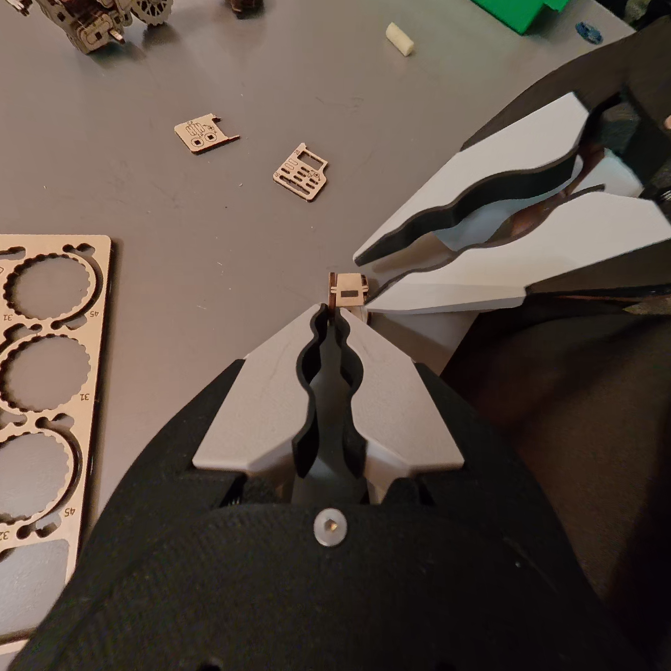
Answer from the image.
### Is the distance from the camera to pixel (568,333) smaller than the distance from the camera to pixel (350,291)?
No

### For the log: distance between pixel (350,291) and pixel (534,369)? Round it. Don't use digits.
Five inches

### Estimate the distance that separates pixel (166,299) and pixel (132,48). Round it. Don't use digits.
Seven inches

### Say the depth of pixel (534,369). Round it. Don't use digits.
Six inches

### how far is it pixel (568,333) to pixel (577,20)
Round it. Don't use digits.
Sixteen inches

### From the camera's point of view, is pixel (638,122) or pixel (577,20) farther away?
Pixel (577,20)

